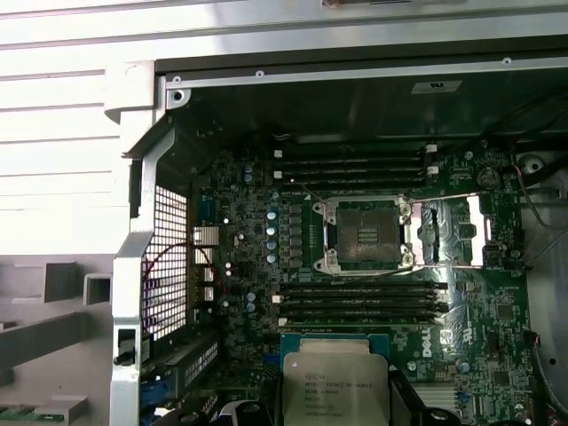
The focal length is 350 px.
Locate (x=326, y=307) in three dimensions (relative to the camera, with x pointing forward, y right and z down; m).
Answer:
(0.325, 0.040, 0.082)

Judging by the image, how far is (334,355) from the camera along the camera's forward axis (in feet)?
0.481

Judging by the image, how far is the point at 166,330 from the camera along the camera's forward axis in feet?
0.857

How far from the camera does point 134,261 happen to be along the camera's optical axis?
0.196 metres

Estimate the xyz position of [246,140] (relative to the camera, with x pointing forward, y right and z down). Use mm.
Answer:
(334, -34, -73)

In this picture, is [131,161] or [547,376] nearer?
[131,161]

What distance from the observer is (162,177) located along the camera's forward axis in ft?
0.832

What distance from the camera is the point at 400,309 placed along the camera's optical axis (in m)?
0.319

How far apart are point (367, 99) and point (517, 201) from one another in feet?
0.645

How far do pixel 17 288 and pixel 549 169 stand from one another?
55.5 centimetres

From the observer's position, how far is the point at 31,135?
1.286ft

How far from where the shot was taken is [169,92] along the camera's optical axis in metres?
0.207

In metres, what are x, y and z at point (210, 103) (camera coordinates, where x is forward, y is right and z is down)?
(0.228, -0.047, -0.075)

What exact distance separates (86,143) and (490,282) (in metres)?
0.434

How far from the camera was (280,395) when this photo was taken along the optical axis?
5.52 inches

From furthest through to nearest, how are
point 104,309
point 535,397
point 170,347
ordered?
1. point 104,309
2. point 535,397
3. point 170,347

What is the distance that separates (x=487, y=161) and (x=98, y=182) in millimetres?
396

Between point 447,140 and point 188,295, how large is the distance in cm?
27.0

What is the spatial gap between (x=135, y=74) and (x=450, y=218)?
0.281 meters

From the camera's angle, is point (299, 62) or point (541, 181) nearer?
point (299, 62)

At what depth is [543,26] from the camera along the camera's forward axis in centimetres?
36.1

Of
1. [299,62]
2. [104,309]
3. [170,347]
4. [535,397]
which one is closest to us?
[299,62]

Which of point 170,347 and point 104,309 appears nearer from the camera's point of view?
point 170,347
